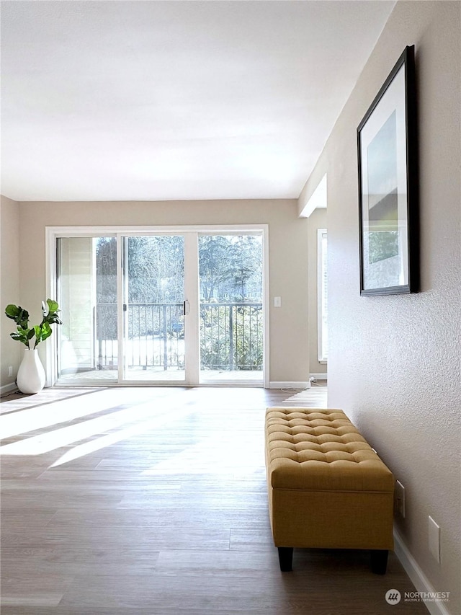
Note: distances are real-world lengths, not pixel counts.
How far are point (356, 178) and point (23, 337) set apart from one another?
4398 millimetres

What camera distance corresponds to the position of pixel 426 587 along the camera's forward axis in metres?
1.65

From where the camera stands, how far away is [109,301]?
19.5 ft

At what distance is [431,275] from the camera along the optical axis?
5.28ft

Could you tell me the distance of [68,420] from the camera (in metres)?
4.18

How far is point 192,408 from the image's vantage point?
466 cm

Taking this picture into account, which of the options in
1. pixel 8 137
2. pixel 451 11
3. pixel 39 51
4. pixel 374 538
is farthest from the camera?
pixel 8 137

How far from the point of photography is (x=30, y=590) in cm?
177

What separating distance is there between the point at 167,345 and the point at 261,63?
4082mm

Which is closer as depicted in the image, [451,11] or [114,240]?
[451,11]

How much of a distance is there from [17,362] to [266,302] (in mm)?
3406

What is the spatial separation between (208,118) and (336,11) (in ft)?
4.41

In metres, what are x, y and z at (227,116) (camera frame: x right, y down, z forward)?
(-0.02, -1.39, 3.16)

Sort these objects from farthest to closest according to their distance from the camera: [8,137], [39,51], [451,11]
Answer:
1. [8,137]
2. [39,51]
3. [451,11]

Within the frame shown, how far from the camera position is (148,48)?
2281 mm

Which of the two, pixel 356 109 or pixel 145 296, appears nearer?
pixel 356 109

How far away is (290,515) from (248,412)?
2.63m

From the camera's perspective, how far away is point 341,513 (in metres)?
1.82

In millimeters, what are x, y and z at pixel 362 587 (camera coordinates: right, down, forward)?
(535, 1132, 1760)

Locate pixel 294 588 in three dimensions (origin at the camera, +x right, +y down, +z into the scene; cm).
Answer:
(26, 114, 176)

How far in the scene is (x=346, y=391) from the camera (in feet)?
10.2

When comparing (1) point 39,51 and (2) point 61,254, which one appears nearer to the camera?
(1) point 39,51

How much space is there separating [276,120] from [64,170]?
2.41 metres
